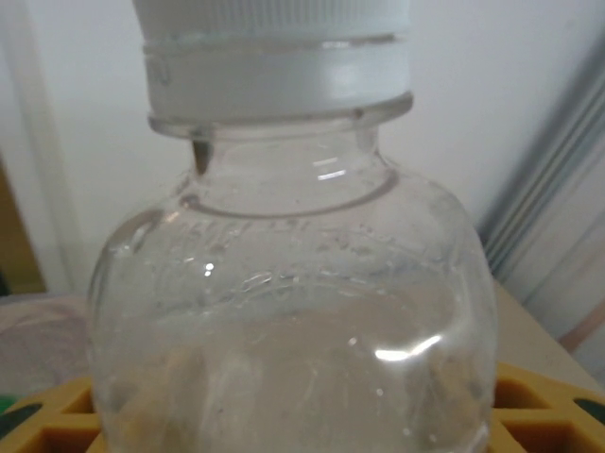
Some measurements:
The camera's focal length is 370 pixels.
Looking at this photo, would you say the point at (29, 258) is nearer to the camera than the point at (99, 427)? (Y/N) N
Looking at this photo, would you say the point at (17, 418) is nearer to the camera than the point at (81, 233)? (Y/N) Y
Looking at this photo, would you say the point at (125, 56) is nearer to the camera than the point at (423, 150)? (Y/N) Y
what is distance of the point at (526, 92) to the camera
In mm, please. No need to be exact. 711 mm
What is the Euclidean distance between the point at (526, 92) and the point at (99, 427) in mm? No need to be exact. 858 mm
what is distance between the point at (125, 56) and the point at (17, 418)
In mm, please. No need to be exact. 460 mm
